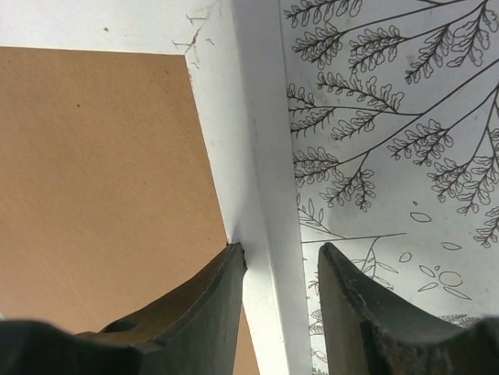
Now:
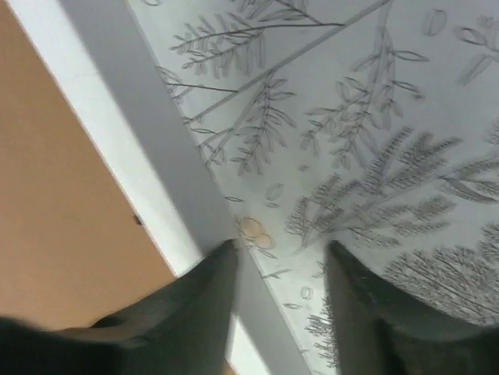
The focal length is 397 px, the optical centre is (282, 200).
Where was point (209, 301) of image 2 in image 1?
on the gripper
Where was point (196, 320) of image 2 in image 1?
on the gripper
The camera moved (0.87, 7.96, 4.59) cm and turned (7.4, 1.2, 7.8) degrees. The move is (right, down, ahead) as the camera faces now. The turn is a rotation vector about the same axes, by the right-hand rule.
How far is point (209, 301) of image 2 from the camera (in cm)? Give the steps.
Match in image 1: it moves with the camera, so can't triangulate
Depth ~ 9.5 cm
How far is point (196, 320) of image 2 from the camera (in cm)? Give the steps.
Match in image 1: it moves with the camera, so can't triangulate
Depth ~ 8.3 cm
